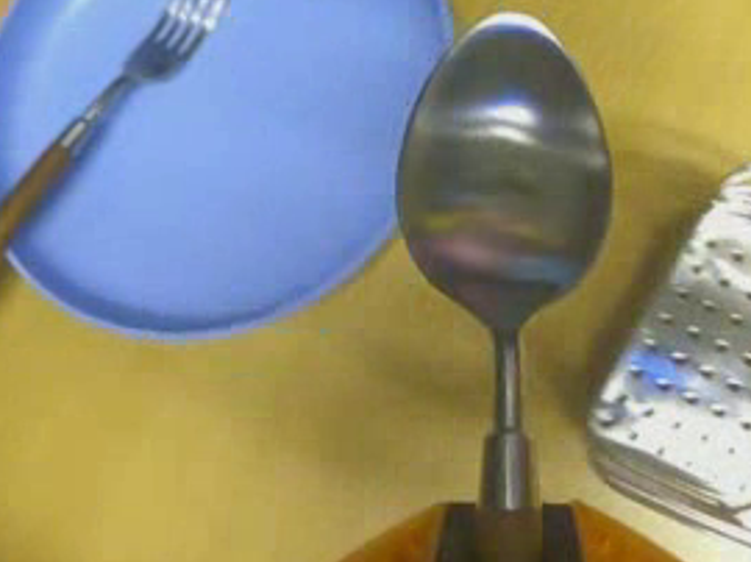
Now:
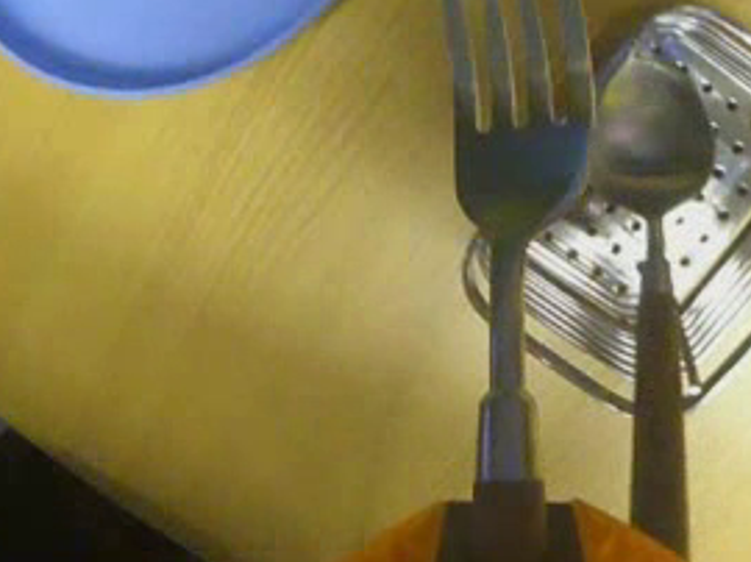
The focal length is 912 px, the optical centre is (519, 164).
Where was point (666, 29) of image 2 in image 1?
[721, 218]
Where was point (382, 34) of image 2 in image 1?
hidden
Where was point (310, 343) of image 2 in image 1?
out of view
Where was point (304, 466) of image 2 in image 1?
out of view
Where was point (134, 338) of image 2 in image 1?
out of view
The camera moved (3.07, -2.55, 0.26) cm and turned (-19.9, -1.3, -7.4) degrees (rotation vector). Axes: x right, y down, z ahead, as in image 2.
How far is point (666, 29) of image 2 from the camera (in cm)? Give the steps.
Match in image 1: (721, 218)
Lens distortion: too large to triangulate
Estimated depth ≈ 28.9 cm
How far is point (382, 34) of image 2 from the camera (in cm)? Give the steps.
Match in image 1: hidden, so can't triangulate
Estimated depth ≈ 31.1 cm
